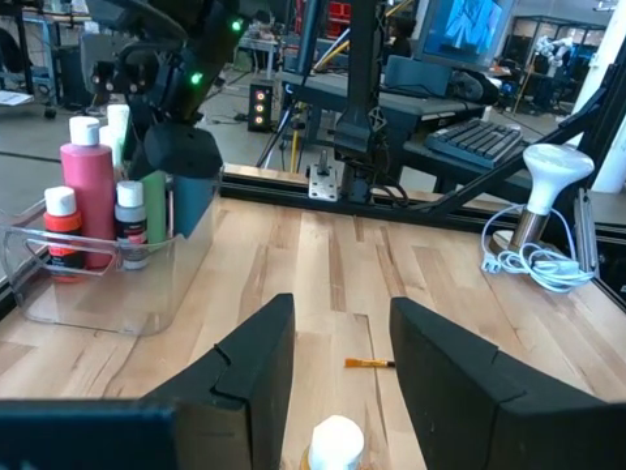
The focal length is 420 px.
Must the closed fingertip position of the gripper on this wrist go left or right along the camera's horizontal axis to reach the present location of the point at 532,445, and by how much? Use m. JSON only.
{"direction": "right", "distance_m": 0.019}

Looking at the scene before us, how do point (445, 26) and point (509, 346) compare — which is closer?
point (509, 346)

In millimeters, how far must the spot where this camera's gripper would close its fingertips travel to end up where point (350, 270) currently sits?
465

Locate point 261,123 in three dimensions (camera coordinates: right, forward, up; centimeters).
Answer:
(-46.9, 382.8, 100.9)

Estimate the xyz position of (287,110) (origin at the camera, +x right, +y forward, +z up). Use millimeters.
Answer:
(-73, 1202, 353)

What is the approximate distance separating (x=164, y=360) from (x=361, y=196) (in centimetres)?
45.8

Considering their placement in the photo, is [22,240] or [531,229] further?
[531,229]

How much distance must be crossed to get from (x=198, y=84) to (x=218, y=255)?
23.8cm

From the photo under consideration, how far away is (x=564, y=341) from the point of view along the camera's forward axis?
495mm

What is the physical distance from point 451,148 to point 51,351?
0.832 meters

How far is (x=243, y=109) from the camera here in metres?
4.567

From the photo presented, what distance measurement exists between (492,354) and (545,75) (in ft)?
17.363

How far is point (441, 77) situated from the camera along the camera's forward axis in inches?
46.43

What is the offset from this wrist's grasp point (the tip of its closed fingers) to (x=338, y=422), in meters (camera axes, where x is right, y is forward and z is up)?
(0.006, 0.117, -0.081)

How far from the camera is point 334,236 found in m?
0.654

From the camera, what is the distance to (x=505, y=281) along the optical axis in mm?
604

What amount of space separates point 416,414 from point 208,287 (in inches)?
16.68

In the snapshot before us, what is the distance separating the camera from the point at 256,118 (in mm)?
3829

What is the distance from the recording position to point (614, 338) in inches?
20.32

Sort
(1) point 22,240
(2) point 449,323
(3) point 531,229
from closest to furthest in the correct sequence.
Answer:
(2) point 449,323
(1) point 22,240
(3) point 531,229

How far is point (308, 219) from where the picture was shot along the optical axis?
2.279ft

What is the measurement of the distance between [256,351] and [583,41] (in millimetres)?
5389

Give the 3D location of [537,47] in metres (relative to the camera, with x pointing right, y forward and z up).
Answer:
(2.336, 4.416, 1.946)

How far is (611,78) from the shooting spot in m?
0.634

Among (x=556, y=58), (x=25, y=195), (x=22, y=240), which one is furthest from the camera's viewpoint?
(x=556, y=58)

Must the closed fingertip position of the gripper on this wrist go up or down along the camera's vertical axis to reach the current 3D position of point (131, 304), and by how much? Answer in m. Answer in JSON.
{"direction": "down", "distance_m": 0.047}

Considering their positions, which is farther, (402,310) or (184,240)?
(184,240)
